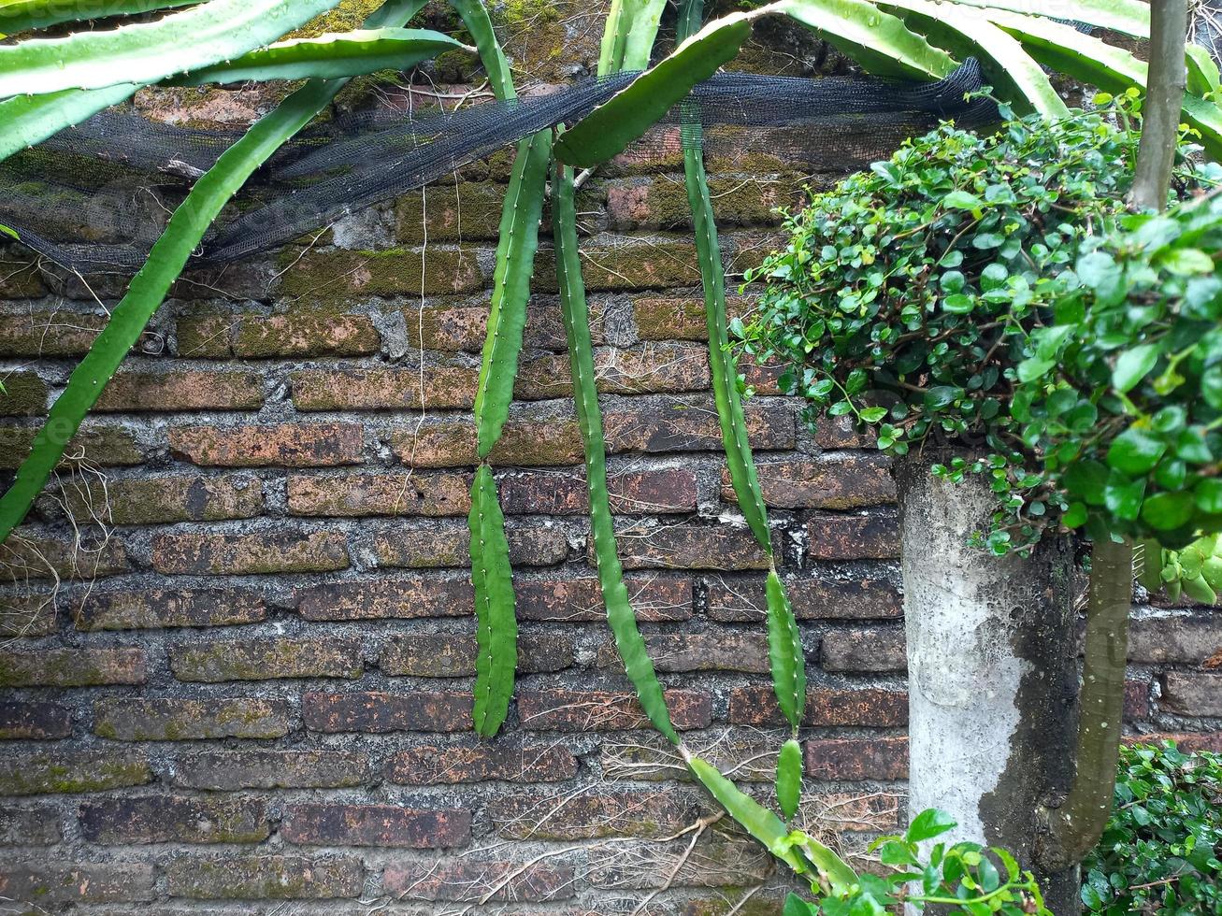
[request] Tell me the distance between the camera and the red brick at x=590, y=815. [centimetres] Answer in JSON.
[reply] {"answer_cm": 89.5}
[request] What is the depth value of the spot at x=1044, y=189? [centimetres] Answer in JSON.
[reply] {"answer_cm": 53.0}
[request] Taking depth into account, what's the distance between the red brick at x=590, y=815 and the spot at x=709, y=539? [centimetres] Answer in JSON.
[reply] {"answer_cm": 29.9}
